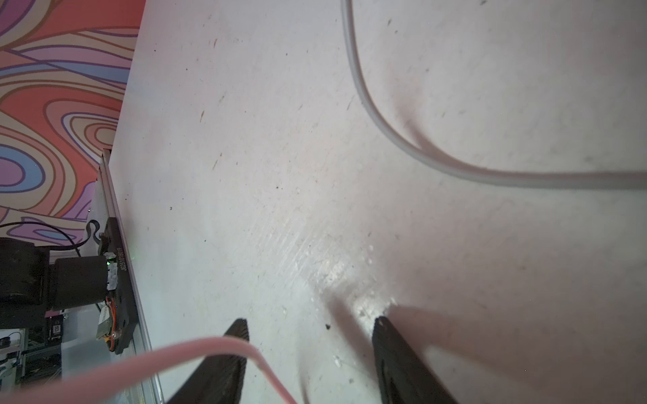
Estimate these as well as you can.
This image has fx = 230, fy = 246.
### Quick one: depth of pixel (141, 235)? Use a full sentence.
Seen from the camera, pixel (141, 235) lies at a depth of 11.9 inches.

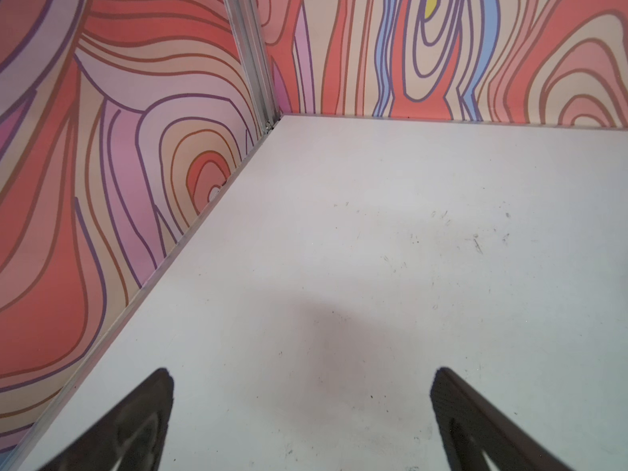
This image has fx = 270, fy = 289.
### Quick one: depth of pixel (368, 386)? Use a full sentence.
Seen from the camera, pixel (368, 386) lies at a depth of 8.0 inches.

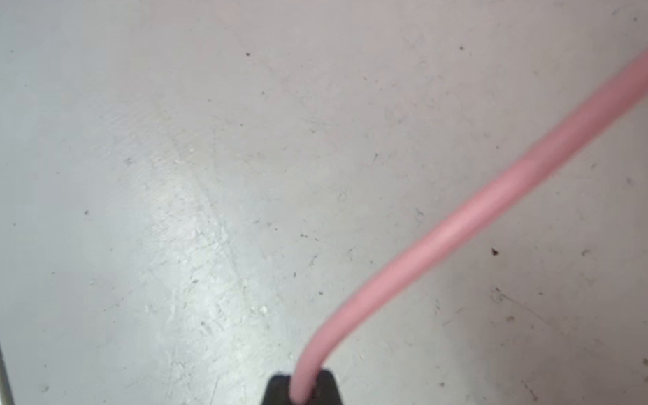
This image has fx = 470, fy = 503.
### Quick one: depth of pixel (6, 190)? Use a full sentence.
Seen from the camera, pixel (6, 190) lies at a depth of 8.9 inches.

